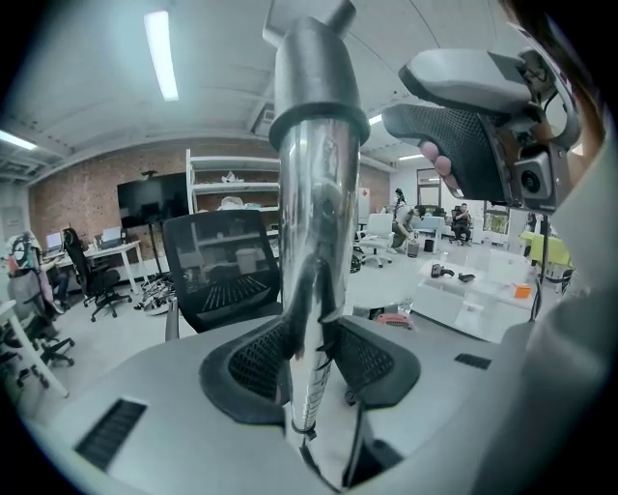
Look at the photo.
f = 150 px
Input: Along the viewing direction, how far away is the spot at 241,114?
Output: 214 cm
Input: what depth is the spot at 183,204 at
Output: 191 cm
Input: I need to know: is the spot at 183,252 over 97 cm from the camera?
Output: no
Input: Which would the camera see as farther away: the spot at 229,149 or the spot at 362,166?
Output: the spot at 362,166
Input: What is the true 3D distance from the spot at 183,252 to the spot at 269,257?
Output: 41 cm
Input: Please report the distance between the lens and the spot at 269,257.
Output: 76 cm
Input: how far away is the spot at 207,221 from the camera in this shot
Output: 62 cm
